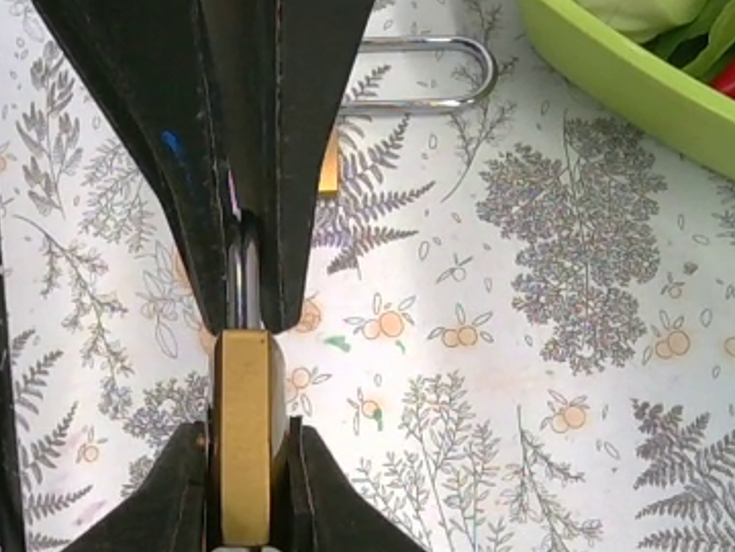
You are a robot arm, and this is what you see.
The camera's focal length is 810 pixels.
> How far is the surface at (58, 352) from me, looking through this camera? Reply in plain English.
Approximately 39.5 cm.
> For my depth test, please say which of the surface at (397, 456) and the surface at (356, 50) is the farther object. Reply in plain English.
It's the surface at (397, 456).
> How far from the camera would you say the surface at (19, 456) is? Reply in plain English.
I'd say 38.2 cm.
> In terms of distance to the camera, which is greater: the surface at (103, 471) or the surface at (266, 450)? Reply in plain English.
Looks like the surface at (103, 471).
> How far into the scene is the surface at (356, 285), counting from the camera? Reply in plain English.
The camera is 40.4 cm from the surface at (356, 285).
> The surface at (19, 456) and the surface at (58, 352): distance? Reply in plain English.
5.6 cm or so.
